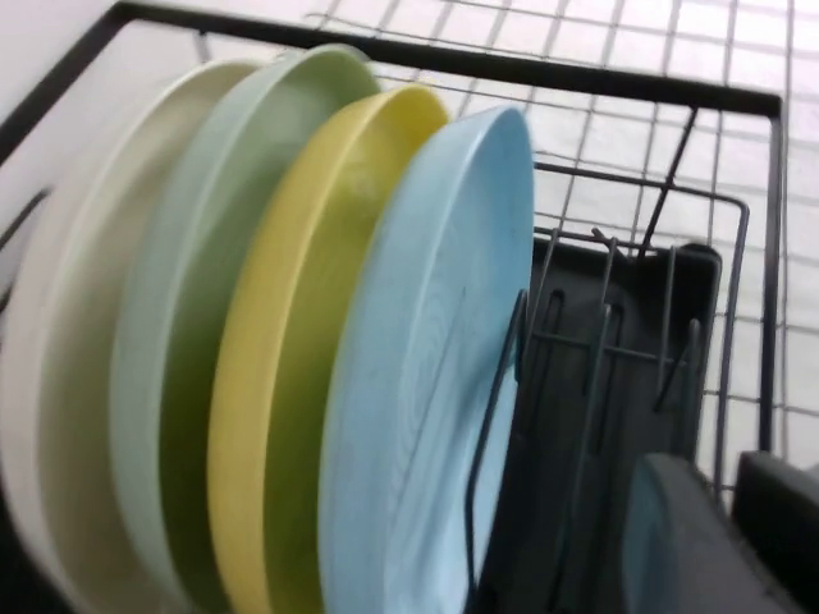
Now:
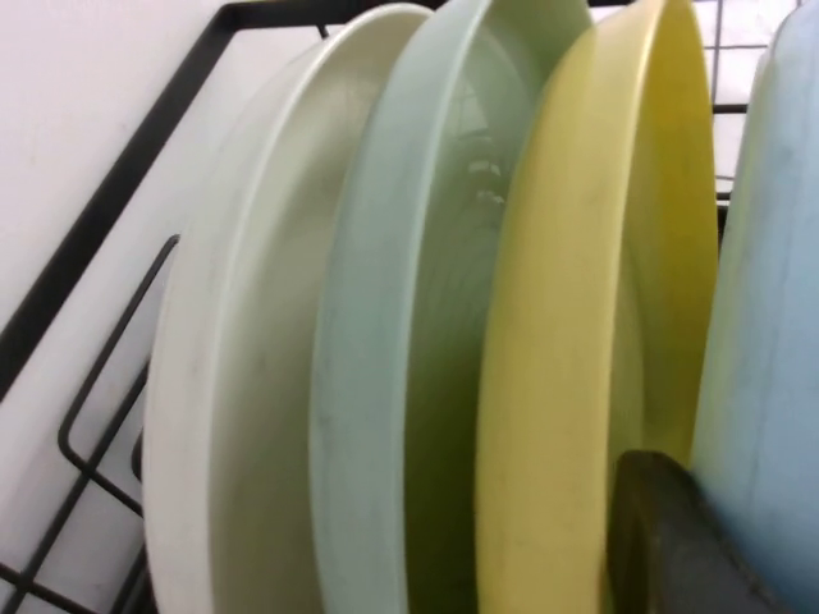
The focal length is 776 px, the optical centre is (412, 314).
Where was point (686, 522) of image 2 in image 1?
on the gripper
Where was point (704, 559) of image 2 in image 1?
on the gripper
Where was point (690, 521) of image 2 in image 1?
on the gripper
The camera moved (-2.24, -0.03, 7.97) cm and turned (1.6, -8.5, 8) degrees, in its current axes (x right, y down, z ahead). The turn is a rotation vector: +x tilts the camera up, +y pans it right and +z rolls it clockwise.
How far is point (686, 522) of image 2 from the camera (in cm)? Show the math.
In image 1: it moves with the camera, so can't triangulate
Depth ≈ 9.2 cm
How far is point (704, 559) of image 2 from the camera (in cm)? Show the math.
In image 1: it moves with the camera, so can't triangulate
Depth ≈ 8.4 cm
